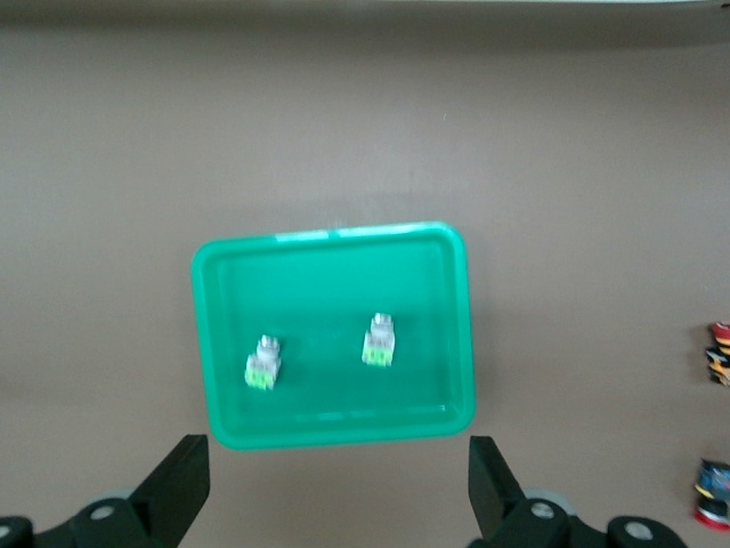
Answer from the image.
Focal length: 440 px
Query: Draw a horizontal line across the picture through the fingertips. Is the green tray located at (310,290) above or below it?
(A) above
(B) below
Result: A
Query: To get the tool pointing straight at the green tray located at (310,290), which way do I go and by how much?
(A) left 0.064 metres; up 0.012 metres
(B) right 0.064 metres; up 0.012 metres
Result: A
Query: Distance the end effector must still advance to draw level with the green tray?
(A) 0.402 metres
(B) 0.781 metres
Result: A
